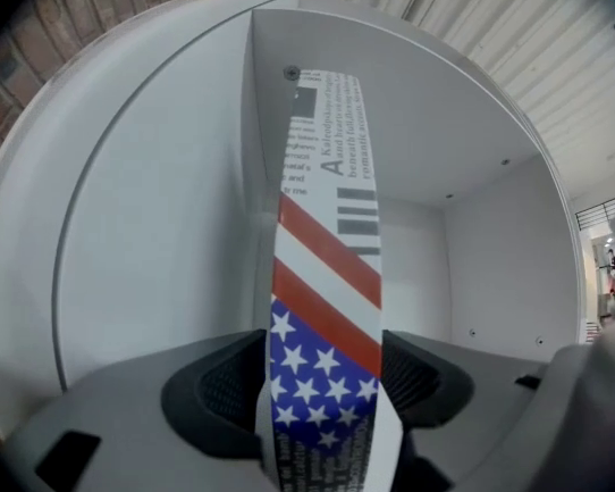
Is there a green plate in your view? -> No, there is no green plate in view.
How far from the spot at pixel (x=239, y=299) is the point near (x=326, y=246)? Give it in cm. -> 14.3
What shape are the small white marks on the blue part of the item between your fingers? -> Five-pointed stars
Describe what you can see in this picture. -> Your gripper is holding a long, narrow item printed with stars, stripes and newspaper-style text in front of an empty white compartment.
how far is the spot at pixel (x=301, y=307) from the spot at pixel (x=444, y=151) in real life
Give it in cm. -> 26.7
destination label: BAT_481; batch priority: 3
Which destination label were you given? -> The destination label is BAT_481.
